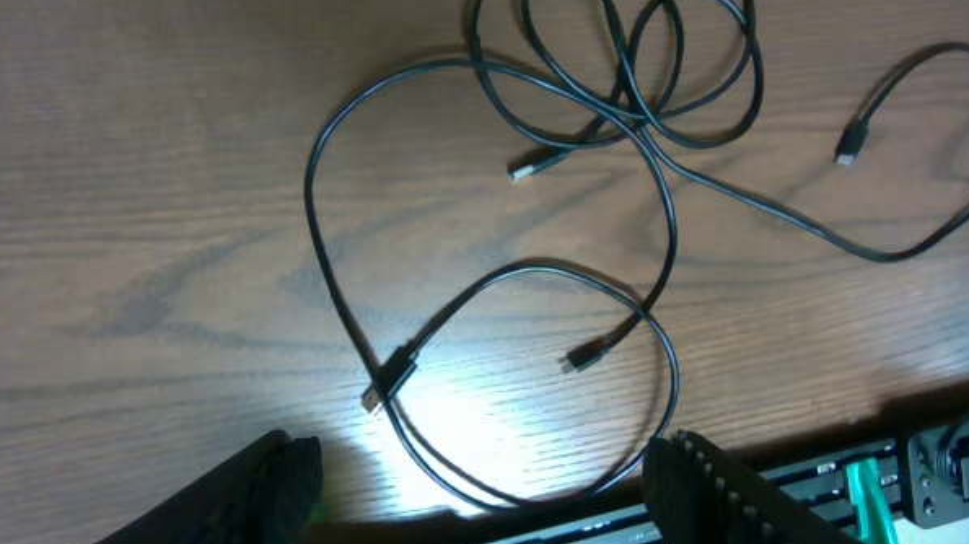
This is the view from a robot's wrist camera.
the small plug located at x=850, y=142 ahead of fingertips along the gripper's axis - 29.1 centimetres.
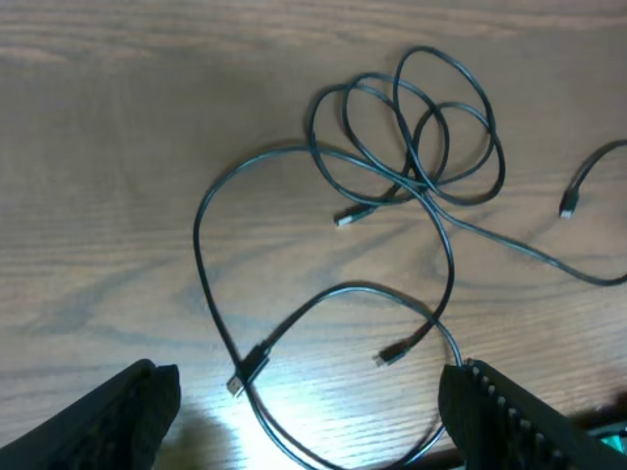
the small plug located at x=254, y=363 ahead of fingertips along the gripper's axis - 19.4 centimetres.
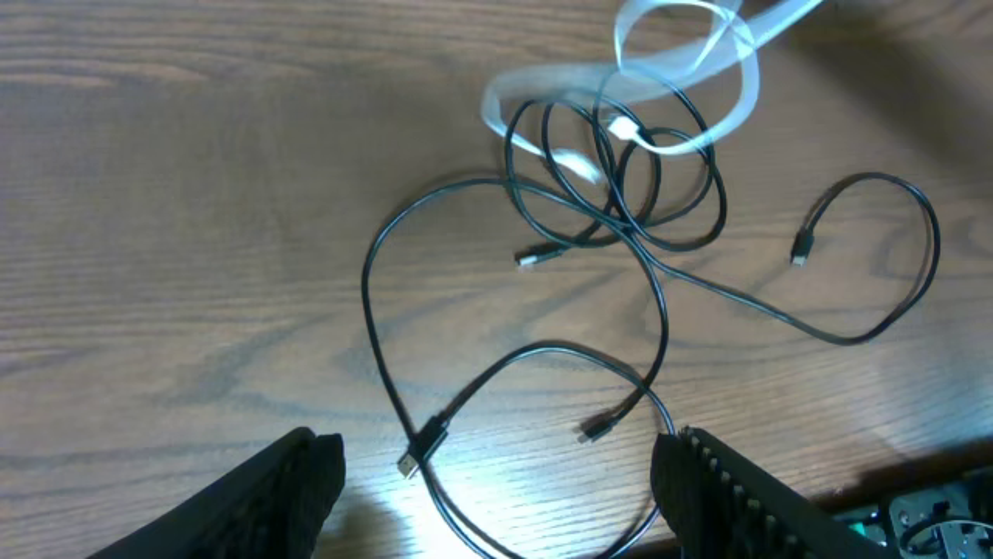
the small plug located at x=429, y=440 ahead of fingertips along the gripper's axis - 19.1 centimetres.
